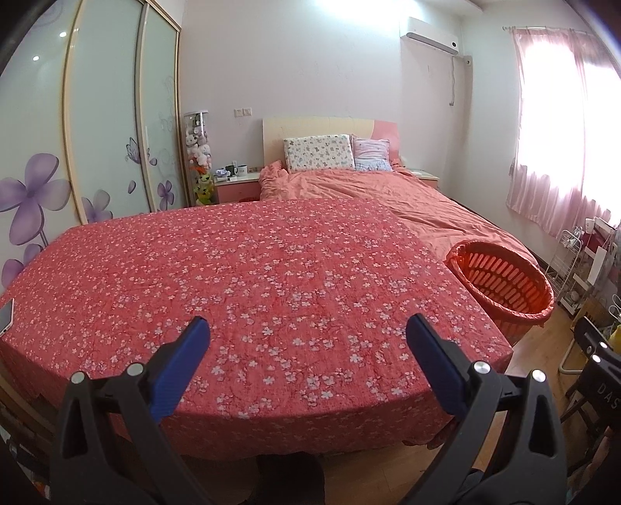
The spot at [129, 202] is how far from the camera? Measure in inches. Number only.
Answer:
47.0
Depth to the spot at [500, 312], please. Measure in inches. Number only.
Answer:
11.1
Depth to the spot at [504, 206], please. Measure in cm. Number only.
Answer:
201.1
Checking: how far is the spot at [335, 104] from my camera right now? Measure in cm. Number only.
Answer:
210.6
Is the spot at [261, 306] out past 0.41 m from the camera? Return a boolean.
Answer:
False
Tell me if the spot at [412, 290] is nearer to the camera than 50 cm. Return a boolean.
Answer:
True
